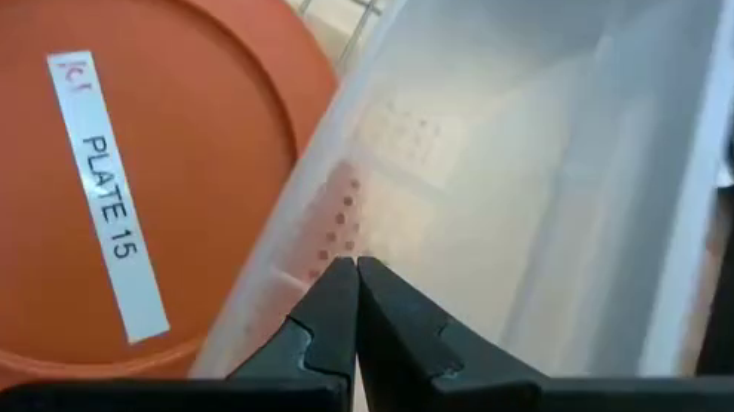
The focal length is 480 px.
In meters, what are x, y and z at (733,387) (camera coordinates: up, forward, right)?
(-0.014, 0.038, 0.027)

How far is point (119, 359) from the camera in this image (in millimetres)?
132

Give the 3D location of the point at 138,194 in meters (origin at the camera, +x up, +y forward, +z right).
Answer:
(0.003, 0.140, -0.069)

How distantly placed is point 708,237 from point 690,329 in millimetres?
51

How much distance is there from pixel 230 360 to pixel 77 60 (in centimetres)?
9.9

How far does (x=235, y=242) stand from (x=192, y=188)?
0.021 m

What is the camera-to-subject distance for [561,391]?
0.037 metres

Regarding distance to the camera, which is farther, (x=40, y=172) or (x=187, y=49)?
(x=187, y=49)

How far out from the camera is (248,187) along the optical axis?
0.155 metres

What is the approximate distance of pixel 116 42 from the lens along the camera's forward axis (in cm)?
14.1

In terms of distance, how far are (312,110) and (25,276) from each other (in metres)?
0.101

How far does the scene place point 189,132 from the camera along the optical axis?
0.488 feet

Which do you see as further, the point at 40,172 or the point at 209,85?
the point at 209,85

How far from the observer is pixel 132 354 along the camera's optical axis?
13.4cm

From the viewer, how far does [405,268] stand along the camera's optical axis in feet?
0.659

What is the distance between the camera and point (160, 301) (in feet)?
0.457

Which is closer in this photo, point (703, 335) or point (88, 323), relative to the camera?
point (88, 323)
